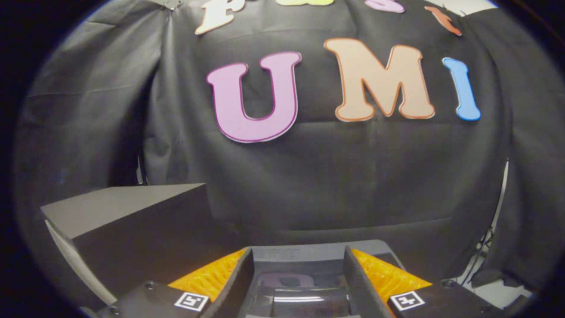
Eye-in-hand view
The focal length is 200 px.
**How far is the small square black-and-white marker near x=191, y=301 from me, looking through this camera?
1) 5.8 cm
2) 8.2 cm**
1) 5.8 cm

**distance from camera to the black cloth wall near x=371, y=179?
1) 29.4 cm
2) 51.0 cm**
2) 51.0 cm

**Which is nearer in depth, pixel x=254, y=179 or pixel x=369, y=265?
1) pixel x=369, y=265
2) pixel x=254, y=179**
1) pixel x=369, y=265

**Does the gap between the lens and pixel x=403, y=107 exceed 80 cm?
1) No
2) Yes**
1) No

